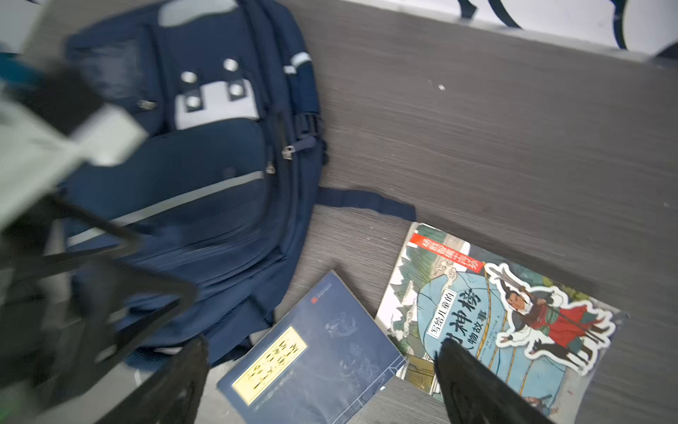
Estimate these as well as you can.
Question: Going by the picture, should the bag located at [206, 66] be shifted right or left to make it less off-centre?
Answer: right

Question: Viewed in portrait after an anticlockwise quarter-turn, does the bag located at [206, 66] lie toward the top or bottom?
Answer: bottom

